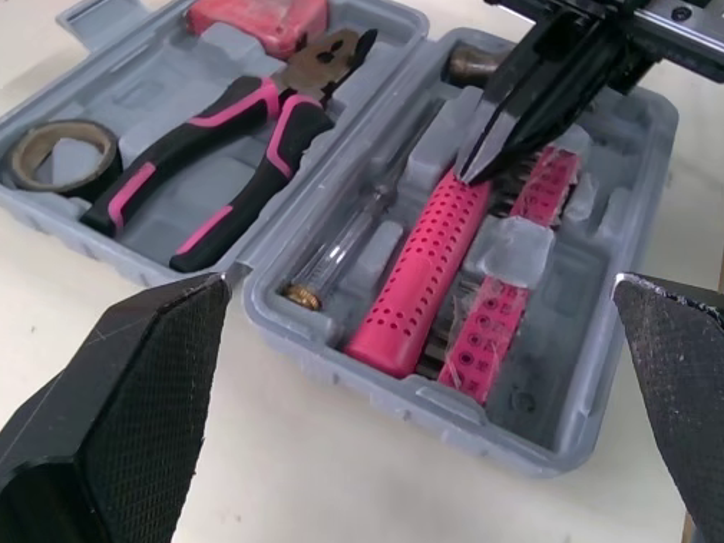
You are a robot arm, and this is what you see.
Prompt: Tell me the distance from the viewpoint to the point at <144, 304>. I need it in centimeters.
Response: 8

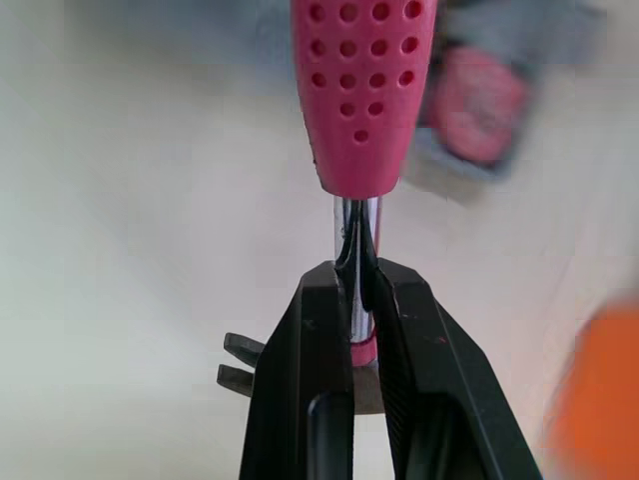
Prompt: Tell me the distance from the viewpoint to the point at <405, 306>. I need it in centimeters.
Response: 7

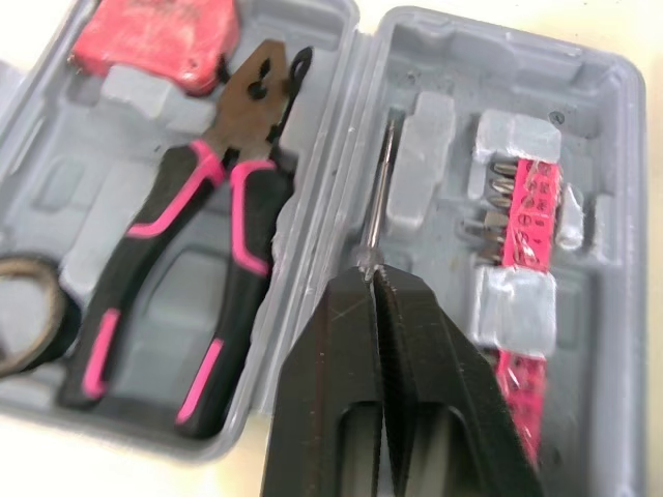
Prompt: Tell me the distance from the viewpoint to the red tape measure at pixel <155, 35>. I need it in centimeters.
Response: 17

